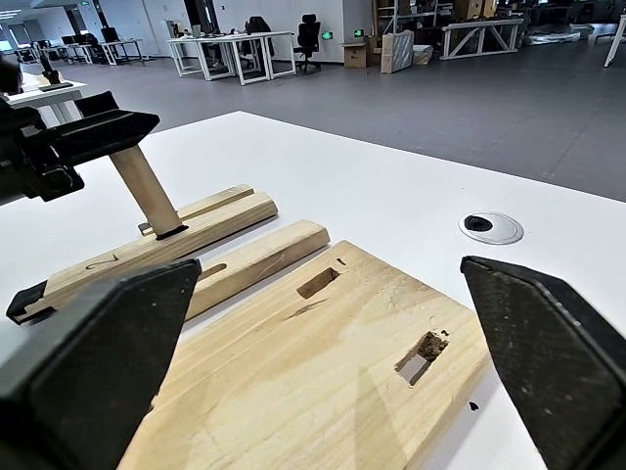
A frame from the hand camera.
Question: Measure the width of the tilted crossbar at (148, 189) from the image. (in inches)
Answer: Roughly 1.0 inches

